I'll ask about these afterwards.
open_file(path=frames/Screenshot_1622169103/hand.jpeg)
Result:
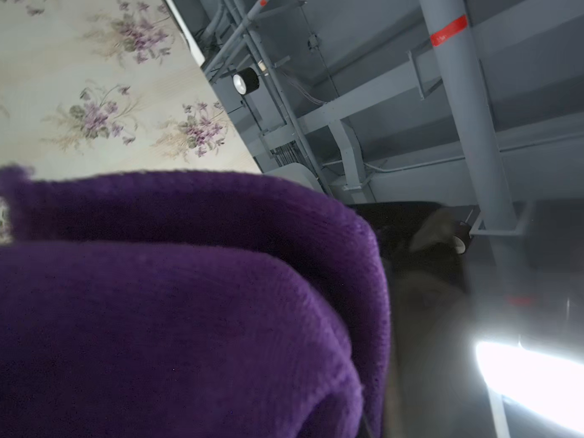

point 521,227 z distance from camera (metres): 1.6
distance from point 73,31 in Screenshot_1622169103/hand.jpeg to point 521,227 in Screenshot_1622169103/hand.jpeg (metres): 2.1
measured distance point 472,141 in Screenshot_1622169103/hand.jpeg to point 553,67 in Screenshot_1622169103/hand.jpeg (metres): 0.8
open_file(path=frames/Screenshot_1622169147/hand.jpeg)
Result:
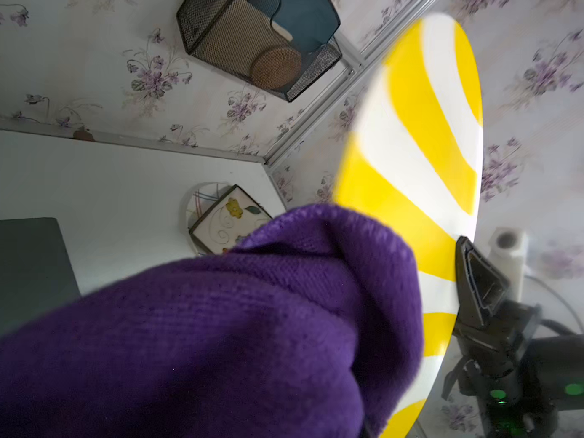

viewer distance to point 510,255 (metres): 0.3
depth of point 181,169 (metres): 0.7
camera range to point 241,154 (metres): 0.9
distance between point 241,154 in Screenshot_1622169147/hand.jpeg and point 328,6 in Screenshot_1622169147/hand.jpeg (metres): 0.5
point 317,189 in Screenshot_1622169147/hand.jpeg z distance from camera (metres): 0.9
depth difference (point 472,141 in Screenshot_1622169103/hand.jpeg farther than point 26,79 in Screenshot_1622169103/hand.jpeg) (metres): 0.9
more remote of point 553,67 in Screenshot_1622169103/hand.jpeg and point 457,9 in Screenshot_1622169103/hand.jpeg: point 553,67 in Screenshot_1622169103/hand.jpeg
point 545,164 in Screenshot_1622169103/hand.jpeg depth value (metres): 1.5
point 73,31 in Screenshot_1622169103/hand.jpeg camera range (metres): 0.6
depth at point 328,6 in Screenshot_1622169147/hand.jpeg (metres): 0.5
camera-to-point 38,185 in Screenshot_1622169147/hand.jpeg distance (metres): 0.4
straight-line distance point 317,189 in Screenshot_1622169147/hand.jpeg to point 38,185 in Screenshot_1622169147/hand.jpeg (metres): 0.6
